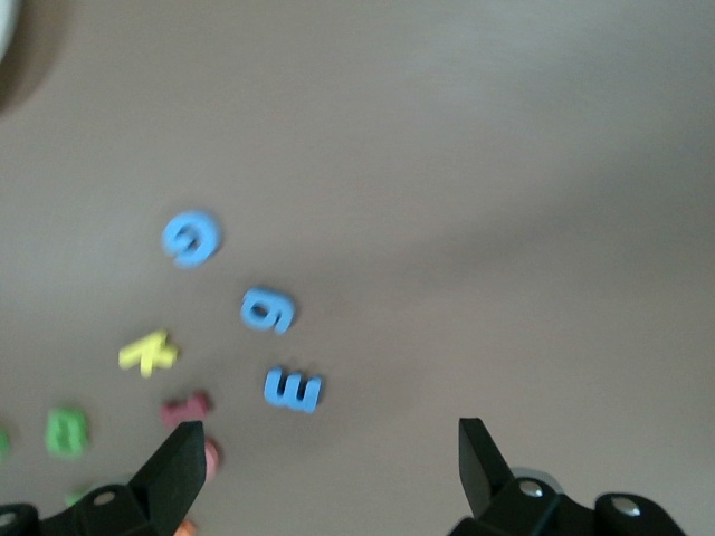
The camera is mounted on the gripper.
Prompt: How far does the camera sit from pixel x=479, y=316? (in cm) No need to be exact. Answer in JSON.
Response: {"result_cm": 28}

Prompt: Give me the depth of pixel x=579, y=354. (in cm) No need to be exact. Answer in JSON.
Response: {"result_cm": 29}

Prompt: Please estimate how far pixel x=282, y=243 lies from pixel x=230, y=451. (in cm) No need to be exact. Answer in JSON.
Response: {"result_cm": 16}

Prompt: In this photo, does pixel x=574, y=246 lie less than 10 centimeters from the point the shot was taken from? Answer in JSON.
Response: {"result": false}

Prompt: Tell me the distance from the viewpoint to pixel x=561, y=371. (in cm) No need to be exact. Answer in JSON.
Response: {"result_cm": 29}

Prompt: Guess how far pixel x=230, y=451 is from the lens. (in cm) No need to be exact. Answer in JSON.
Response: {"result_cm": 31}

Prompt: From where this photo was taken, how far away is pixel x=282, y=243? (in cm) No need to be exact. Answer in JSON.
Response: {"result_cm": 28}

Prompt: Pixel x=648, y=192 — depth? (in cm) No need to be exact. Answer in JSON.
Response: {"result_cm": 26}

